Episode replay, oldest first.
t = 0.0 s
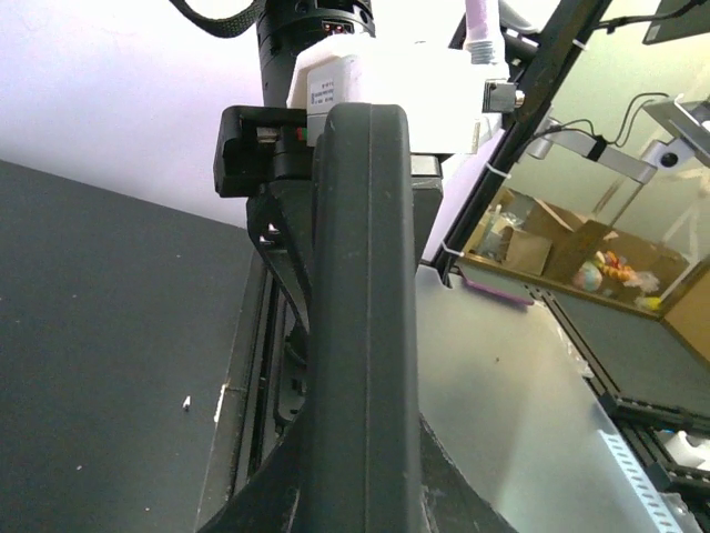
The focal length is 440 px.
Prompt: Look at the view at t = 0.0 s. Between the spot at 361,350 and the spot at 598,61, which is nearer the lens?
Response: The spot at 361,350.

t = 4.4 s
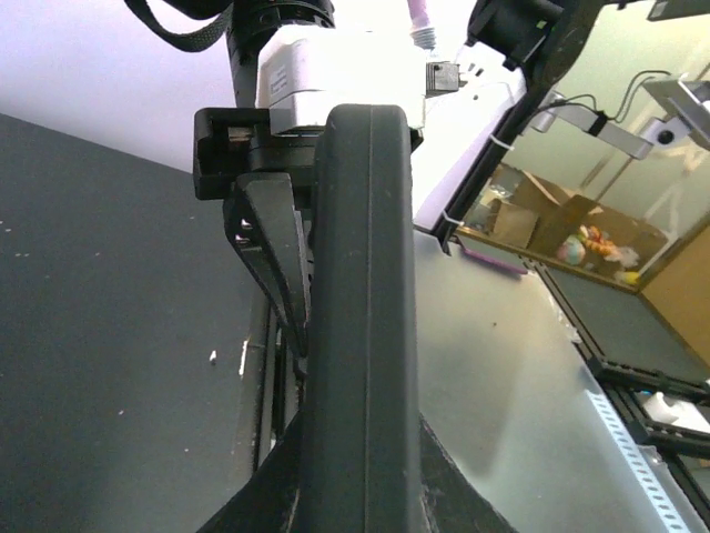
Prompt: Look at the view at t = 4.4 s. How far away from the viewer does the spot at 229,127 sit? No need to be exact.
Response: About 7 inches.

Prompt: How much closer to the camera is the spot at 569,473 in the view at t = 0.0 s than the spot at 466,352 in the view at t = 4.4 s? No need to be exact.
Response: 4 inches.

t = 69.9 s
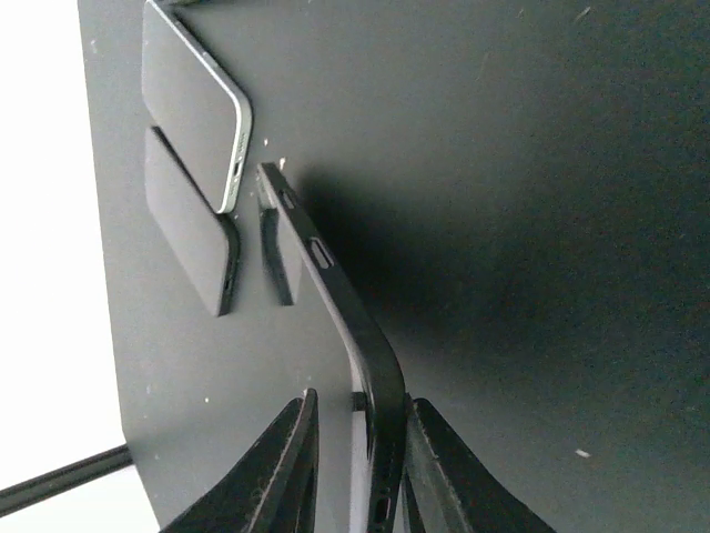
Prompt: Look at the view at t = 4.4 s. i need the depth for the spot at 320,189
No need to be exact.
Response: About 3 inches.

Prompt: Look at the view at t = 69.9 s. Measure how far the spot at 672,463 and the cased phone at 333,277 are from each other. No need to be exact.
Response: About 4 inches.

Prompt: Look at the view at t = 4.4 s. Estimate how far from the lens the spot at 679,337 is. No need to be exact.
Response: About 124 inches.

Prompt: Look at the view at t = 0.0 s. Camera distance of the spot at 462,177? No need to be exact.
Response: About 29 inches.

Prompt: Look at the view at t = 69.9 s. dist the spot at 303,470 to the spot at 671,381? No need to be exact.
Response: About 3 inches.

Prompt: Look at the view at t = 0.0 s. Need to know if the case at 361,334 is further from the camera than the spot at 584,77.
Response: No.

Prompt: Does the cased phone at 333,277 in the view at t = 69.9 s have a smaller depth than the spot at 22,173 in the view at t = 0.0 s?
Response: Yes.

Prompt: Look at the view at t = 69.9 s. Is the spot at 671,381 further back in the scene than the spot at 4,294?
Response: No.

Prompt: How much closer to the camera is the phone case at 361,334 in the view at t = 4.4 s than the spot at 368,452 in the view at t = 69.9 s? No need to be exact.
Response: 1 inch.

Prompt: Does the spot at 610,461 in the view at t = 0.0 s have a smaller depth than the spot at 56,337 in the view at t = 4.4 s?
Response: Yes.

